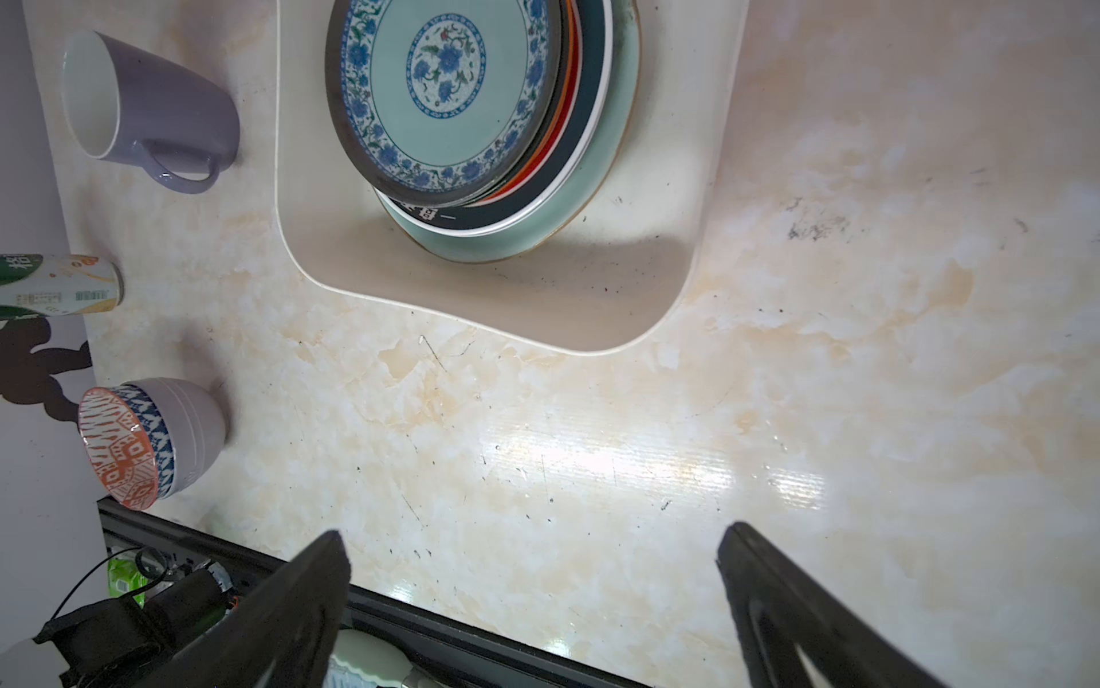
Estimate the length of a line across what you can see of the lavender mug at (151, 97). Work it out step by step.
Physical span: about 8.7 cm
Opposite edges: (125, 163), (167, 61)
Apparent span = sqrt((167 - 125)^2 + (163 - 61)^2) = 110 px
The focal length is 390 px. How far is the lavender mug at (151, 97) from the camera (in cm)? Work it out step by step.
Depth = focal length * physical span / apparent span = 390 * 8.7 / 110 = 30.8 cm
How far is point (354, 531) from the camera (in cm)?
37.5
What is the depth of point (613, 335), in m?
0.18
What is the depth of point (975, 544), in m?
0.20
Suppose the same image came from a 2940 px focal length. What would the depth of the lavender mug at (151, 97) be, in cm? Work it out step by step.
Depth = focal length * physical span / apparent span = 2940 * 8.7 / 110 = 232.5 cm
